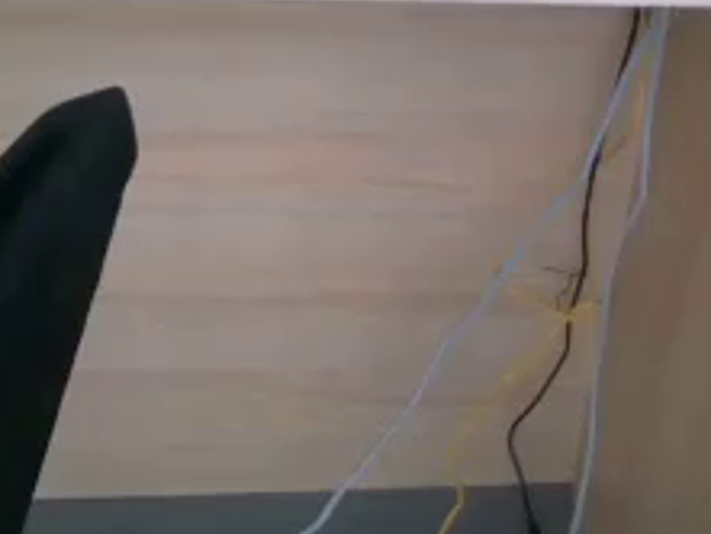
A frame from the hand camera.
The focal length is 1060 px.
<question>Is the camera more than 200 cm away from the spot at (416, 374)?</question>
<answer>no</answer>
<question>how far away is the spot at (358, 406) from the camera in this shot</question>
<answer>Estimated at 109.4 cm.</answer>
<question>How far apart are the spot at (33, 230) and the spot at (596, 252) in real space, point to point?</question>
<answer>86.4 cm</answer>
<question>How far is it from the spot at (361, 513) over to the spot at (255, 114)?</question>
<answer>Looks like 48.7 cm.</answer>
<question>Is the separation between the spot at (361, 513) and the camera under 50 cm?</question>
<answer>no</answer>
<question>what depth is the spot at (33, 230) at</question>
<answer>That's 10.4 cm.</answer>
